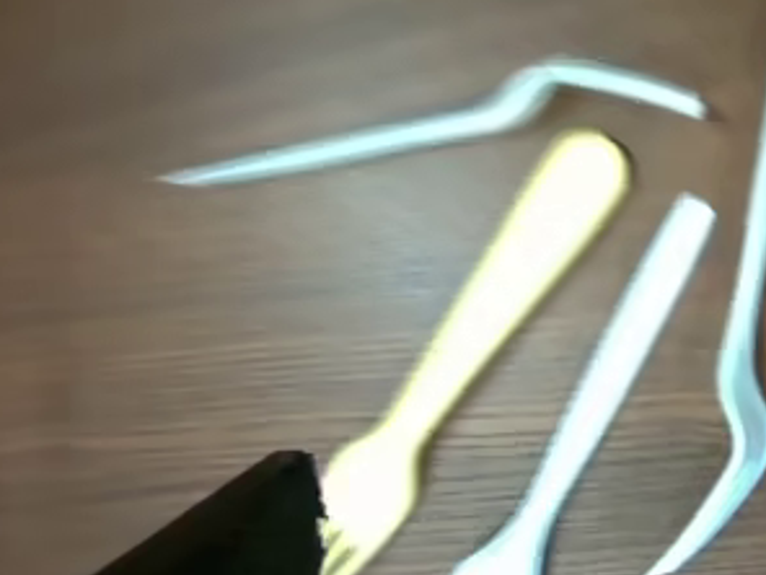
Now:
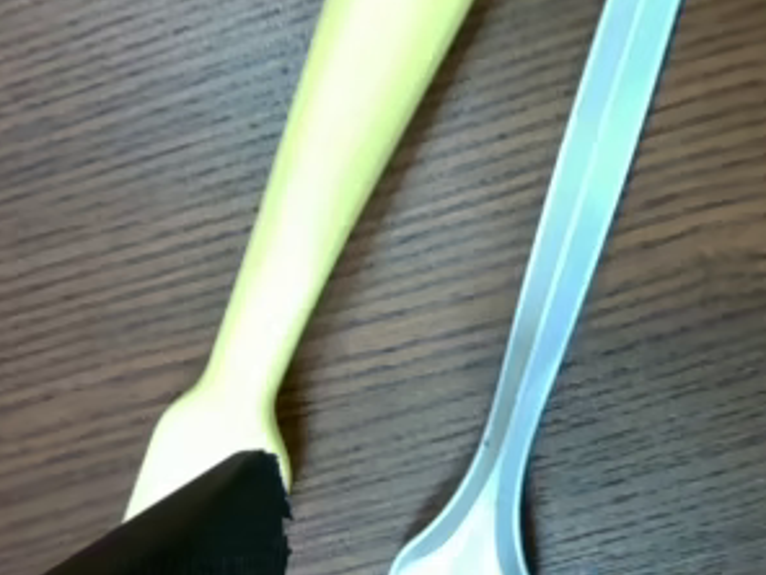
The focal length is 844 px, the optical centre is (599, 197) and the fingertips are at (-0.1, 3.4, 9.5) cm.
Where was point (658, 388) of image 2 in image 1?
[636, 493]
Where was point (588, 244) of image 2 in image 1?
[613, 397]
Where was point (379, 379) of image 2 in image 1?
[478, 452]
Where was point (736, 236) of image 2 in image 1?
[694, 410]
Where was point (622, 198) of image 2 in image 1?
[637, 373]
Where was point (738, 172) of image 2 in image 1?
[701, 373]
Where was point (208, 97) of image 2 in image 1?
[426, 272]
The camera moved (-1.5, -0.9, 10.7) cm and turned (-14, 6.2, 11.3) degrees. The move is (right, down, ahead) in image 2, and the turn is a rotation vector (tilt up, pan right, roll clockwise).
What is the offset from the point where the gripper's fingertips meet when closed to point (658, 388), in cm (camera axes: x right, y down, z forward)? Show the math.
Match in image 1: (636, 493)
Lens distortion: small
With the camera's turn undone = (636, 493) rotated by (14, -6.2, -11.3) degrees = (580, 273)
Disparity in y = 273 − 388 = -115 px
Pixels from centre = 273 − 197 = 76 px
Depth = (focal length × move down − pixels from centre × move ahead) / disparity = (844 × (-0.9) − 76 × 10.7) / (-115) = (-759.6 − 813.2) / (-115) = -1572.8 / (-115) = 13.7 cm
Right of the camera = (x − centre x) × depth / focal length = (658 − 599) × 13.7 / 844 = 1.0 cm
Down from the camera = (y − centre y) × depth / focal length = (388 − 197) × 13.7 / 844 = 3.1 cm
From the fingertips = (right, down, depth) − fingertips = (1.0, 3.1, 13.7) − (-0.1, 3.4, 9.5) = (1.1, -0.3, 4.2) cm
Between the fingers? no
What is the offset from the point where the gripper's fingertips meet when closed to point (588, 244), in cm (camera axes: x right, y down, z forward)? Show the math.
Match in image 1: (613, 397)
Lens distortion: small
With the camera's turn undone = (613, 397) rotated by (14, -6.2, -11.3) degrees = (540, 191)
Disparity in y = 191 − 244 = -53 px
Pixels from centre = 191 − 197 = -6 px
Depth = (focal length × move down − pixels from centre × move ahead) / disparity = (844 × (-0.9) − (-6) × 10.7) / (-53) = (-759.6 − (-64.2)) / (-53) = -695.4 / (-53) = 13.1 cm
Right of the camera = (x − centre x) × depth / focal length = (588 − 599) × 13.1 / 844 = -0.2 cm
Down from the camera = (y − centre y) × depth / focal length = (244 − 197) × 13.1 / 844 = 0.7 cm
From the fingertips = (right, down, depth) − fingertips = (-0.2, 0.7, 13.1) − (-0.1, 3.4, 9.5) = (-0.1, -2.7, 3.6) cm
Between the fingers? no
